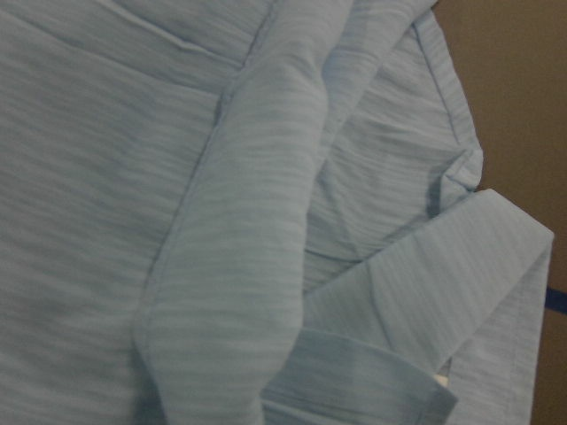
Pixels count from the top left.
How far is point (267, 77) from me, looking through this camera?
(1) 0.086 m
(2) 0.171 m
2
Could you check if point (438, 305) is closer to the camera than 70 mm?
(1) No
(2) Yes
1
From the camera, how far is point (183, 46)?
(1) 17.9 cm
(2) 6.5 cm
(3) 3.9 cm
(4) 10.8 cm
1
